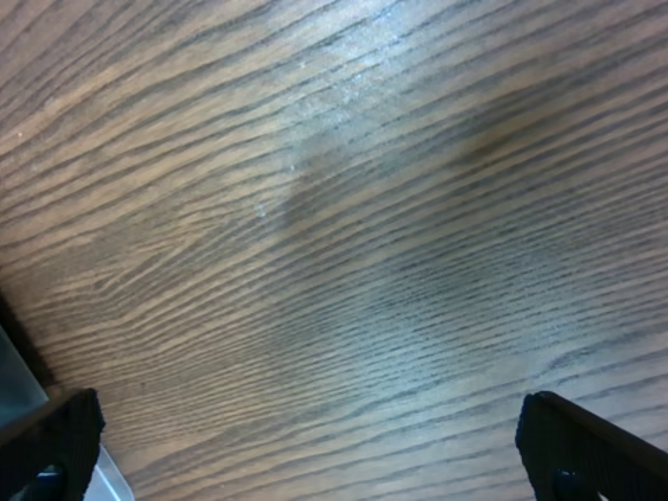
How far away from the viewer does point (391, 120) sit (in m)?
0.152

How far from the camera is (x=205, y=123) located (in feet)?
0.539

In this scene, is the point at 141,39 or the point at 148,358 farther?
the point at 148,358

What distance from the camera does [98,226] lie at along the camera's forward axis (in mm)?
189

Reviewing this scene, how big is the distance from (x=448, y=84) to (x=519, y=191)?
4.3 cm

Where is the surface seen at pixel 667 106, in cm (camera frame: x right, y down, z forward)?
(9.8, -4.2, 13.7)

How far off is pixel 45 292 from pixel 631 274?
9.62 inches

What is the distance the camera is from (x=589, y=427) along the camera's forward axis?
7.5cm

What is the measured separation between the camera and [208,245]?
18.3 centimetres

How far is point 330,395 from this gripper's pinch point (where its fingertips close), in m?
0.108

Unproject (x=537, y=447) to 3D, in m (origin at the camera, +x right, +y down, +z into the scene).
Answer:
(0.040, 0.039, 0.090)

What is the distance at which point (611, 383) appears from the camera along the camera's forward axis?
17.2 cm

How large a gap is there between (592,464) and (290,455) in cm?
16.8

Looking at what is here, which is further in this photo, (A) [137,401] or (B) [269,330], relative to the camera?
(A) [137,401]

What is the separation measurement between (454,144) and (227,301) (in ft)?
0.359

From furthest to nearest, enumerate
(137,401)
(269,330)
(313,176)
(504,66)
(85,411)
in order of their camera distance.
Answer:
(137,401)
(269,330)
(313,176)
(504,66)
(85,411)

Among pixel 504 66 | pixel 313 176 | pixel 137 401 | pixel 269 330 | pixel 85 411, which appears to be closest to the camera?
pixel 85 411

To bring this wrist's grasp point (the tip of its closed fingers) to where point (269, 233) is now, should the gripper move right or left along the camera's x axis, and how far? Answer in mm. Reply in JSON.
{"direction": "left", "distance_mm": 20}

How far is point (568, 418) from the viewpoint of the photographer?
0.081 metres

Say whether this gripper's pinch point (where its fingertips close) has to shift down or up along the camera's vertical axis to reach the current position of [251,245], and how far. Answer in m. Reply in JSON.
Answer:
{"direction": "up", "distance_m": 0.036}

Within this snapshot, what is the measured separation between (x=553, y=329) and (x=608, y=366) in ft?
0.081

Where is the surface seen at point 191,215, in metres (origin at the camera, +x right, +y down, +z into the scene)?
(-0.058, -0.014, 0.179)

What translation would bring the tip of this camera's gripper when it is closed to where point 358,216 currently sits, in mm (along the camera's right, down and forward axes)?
(14, -47, 72)

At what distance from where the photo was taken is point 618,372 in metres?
0.170

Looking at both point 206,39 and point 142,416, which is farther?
point 142,416

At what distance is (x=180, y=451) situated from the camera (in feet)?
0.753

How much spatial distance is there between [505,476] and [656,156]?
139 mm
